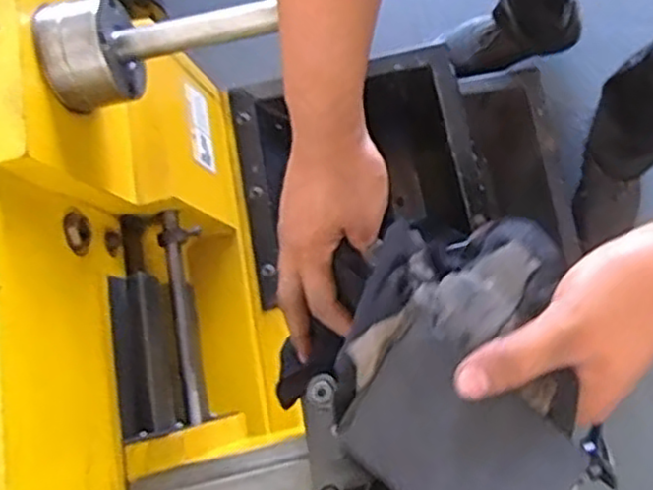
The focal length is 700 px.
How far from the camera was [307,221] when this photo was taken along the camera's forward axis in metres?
0.486

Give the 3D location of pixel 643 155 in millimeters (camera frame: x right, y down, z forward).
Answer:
(509, -140, 1040)

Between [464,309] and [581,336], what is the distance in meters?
0.067

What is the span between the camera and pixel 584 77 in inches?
47.83

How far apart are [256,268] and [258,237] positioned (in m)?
0.038

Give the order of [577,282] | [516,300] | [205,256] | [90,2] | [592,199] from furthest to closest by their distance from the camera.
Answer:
[592,199] > [205,256] > [90,2] > [516,300] > [577,282]

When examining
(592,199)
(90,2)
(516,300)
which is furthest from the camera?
(592,199)

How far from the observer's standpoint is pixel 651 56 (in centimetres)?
82.8

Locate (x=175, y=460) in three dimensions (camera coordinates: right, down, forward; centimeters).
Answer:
(-11.6, 17.3, 62.8)

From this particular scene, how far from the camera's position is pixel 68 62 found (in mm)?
587

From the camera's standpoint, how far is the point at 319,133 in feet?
1.523

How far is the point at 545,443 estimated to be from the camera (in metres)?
0.327

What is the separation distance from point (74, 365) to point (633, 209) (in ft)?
2.932

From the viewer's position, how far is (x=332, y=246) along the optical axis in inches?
19.48

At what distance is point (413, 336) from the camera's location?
35.9cm

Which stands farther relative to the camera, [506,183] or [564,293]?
[506,183]

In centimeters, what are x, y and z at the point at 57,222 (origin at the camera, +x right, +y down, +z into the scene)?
(-21.5, -2.2, 62.7)

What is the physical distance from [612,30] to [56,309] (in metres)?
1.042

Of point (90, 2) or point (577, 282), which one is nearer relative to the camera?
point (577, 282)

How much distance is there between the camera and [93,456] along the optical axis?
606 millimetres

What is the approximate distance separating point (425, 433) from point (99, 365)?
14.47 inches

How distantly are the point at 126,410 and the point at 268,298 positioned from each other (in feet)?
0.866

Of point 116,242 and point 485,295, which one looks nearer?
point 485,295
